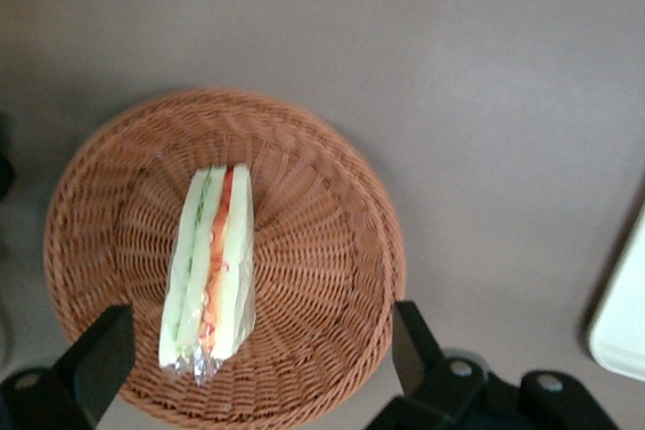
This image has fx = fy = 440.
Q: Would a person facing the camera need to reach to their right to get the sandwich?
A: Yes
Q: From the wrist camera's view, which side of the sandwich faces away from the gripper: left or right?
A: Left
